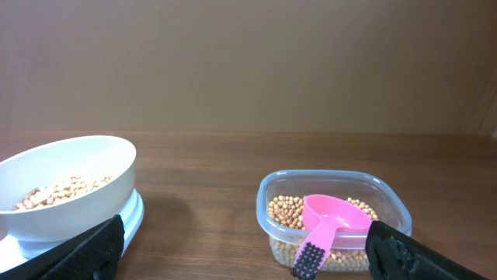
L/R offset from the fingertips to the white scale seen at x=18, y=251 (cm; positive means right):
-26.2
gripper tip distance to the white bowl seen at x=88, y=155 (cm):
37.0
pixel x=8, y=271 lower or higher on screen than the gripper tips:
lower
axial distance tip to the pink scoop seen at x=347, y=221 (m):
0.165
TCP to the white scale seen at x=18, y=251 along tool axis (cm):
13.4
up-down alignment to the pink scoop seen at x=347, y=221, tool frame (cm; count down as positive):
+14.5
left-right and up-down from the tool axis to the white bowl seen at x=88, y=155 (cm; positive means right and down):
(-23.9, +10.8)
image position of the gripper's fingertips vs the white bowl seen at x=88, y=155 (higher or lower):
lower
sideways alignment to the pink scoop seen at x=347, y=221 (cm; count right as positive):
+12.2
